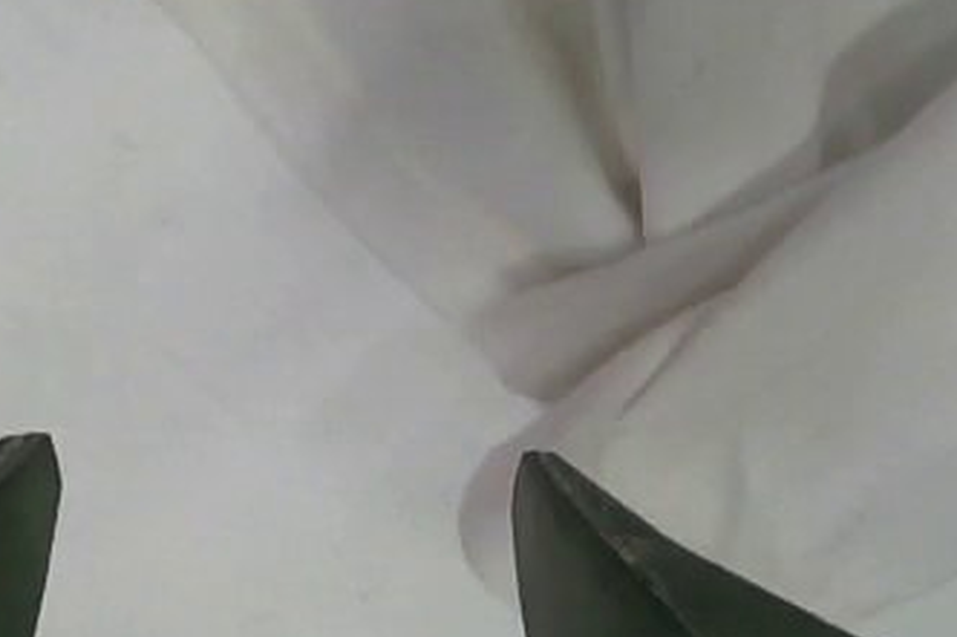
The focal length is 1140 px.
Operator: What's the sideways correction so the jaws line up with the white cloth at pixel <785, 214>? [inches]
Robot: To line the gripper up with the white cloth at pixel <785, 214>, it needs to move 3.4 inches to the right.
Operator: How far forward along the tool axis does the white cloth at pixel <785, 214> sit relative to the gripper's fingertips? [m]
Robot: Moving straight along its axis, the tool tip reaches the level of the white cloth at pixel <785, 214> after 0.063 metres.
